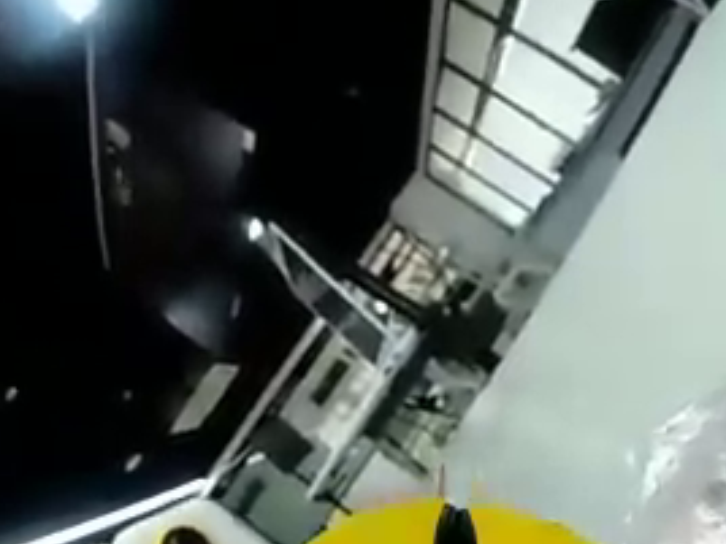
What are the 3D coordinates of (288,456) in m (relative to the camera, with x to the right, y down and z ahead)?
(-0.537, 1.279, 3.832)

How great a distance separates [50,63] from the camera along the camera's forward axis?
6.836ft

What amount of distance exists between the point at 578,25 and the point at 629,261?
3.792 metres

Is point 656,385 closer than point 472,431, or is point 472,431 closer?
point 656,385

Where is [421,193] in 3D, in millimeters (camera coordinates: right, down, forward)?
(562, -761, 5501)

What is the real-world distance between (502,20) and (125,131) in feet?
12.516

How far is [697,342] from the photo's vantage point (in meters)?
0.217

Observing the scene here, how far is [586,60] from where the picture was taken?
147.39 inches

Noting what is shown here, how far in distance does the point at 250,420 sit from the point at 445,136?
3.696m

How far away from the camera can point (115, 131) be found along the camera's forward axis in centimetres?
86.7

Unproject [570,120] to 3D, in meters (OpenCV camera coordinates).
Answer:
(1.666, -1.231, 4.311)

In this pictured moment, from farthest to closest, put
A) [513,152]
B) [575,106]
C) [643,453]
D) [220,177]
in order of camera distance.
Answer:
[513,152]
[575,106]
[220,177]
[643,453]

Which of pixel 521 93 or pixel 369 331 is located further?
pixel 521 93

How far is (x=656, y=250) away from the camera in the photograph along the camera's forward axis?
0.371m

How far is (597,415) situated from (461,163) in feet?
17.514

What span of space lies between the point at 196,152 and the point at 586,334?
58.3 centimetres

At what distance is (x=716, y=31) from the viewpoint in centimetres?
66.2

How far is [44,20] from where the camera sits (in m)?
1.916

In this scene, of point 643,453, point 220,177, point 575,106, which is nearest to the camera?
point 643,453

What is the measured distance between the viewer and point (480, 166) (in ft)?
17.550

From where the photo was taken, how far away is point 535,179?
5082mm

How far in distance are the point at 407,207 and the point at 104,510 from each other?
412.3 cm
